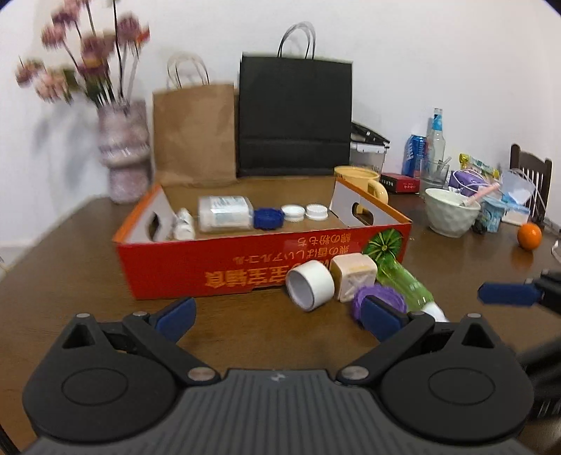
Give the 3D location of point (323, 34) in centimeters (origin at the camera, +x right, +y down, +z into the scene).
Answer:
(11.8, -52.7, 53.8)

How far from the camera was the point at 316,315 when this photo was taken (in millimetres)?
245

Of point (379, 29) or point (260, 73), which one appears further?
point (379, 29)

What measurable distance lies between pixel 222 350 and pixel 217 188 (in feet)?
1.002

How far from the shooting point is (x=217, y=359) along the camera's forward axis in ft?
0.635

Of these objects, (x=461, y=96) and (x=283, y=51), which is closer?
(x=283, y=51)

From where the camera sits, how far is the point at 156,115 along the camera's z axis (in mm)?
539

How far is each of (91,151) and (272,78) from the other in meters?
0.529

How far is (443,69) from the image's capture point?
60.4 cm

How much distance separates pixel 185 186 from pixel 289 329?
1.030ft

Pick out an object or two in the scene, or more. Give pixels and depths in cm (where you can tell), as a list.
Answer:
- blue lid (268, 218): 41.3 cm
- clear jar (224, 213)

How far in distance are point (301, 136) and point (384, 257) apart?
361mm

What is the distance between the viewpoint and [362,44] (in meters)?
0.560

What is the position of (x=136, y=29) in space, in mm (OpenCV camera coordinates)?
(-273, -390, 327)

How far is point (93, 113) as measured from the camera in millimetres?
526

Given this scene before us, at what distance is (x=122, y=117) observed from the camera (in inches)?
17.89

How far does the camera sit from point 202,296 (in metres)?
0.264
